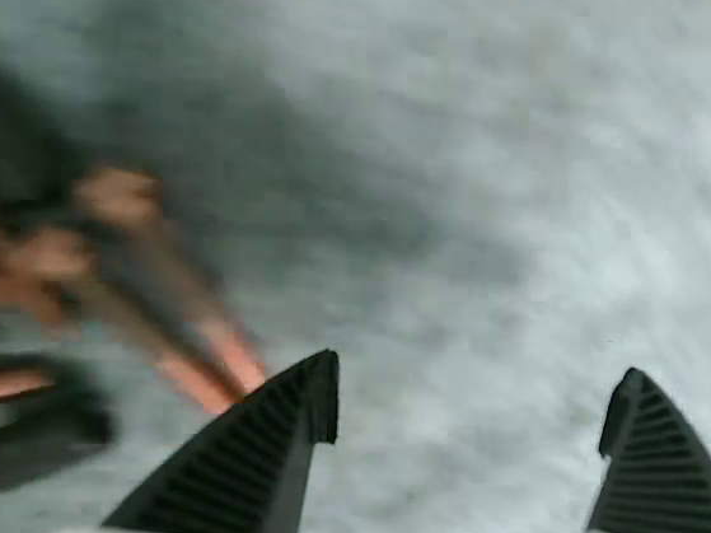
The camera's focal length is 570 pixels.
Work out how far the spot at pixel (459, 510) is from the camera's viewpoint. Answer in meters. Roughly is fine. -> I'd estimate 0.15 m.
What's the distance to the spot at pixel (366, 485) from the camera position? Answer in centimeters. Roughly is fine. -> 15 cm from the camera.
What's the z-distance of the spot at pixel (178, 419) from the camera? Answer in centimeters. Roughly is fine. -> Roughly 16 cm.
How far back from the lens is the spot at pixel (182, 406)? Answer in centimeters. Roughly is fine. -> 16 cm, roughly.
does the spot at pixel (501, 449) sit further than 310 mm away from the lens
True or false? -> false
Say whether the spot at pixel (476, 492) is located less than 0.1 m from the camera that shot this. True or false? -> false
